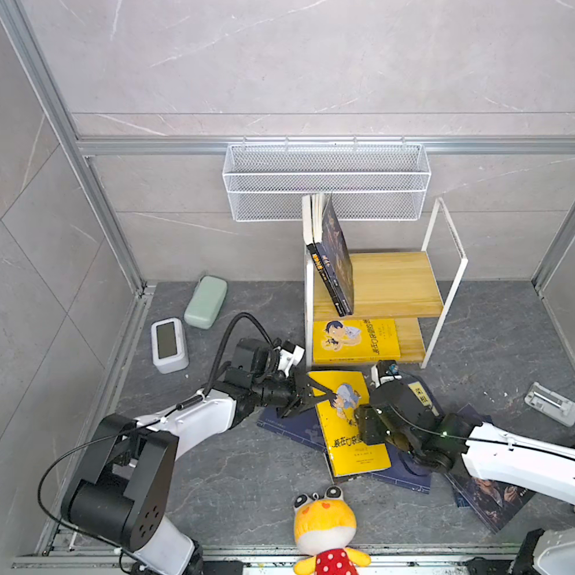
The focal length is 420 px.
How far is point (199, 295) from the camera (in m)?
1.166
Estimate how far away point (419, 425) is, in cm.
63.5
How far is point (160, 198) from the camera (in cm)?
105.8
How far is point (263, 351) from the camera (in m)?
0.750
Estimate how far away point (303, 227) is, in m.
0.761
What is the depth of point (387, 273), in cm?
97.0
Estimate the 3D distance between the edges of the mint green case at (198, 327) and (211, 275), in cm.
17.8
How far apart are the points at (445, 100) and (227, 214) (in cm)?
52.0
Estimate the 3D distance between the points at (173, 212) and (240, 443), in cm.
61.0
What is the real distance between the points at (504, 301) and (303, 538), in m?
0.837
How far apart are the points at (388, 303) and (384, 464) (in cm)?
33.2
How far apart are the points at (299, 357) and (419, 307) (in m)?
0.278
